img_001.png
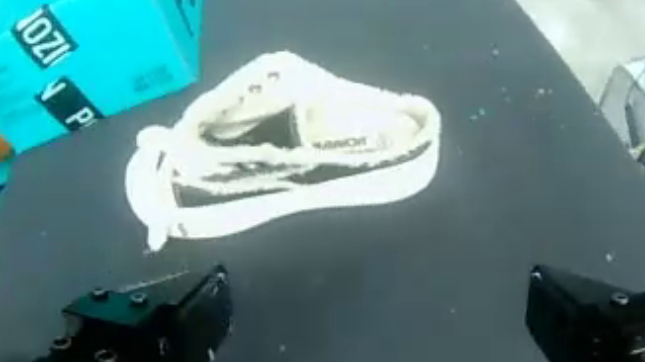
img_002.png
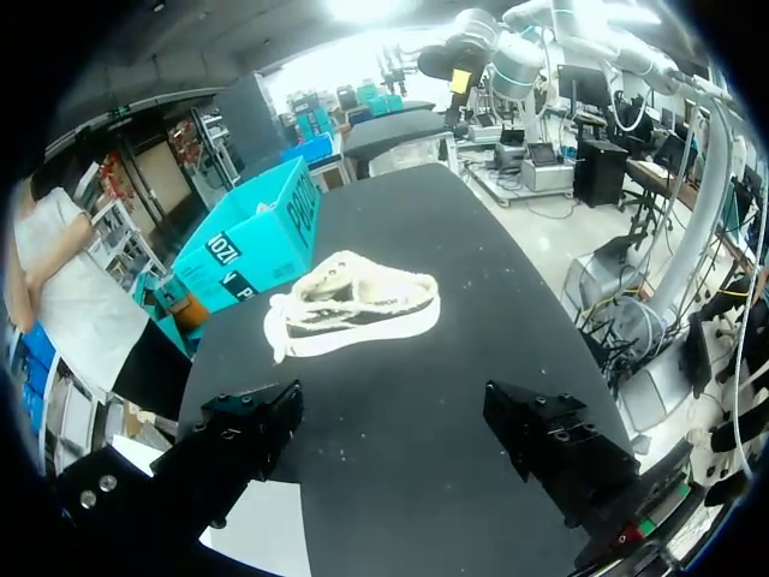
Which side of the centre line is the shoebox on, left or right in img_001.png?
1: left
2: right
1
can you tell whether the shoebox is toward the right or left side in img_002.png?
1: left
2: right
1
